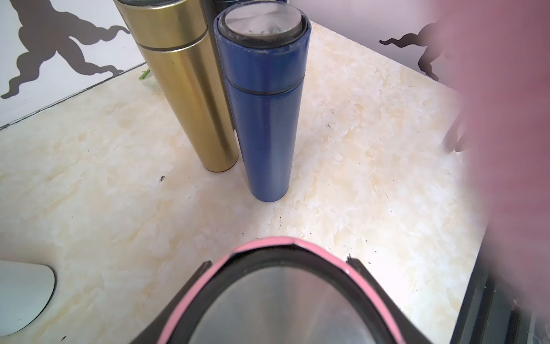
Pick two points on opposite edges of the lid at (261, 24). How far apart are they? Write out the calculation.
True span ~ 5.5 cm
Endpoints: (218, 24), (306, 24)
Span in the image = 306 - 218 = 88 px
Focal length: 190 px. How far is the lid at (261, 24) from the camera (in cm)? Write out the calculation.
Distance = focal length * true span / span in the image = 190 * 5.5 / 88 = 11.9 cm
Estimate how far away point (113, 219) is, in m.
0.27
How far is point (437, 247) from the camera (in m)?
0.27
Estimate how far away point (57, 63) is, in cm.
38.6
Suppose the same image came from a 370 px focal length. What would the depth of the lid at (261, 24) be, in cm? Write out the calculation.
Distance = focal length * true span / span in the image = 370 * 5.5 / 88 = 23.1 cm
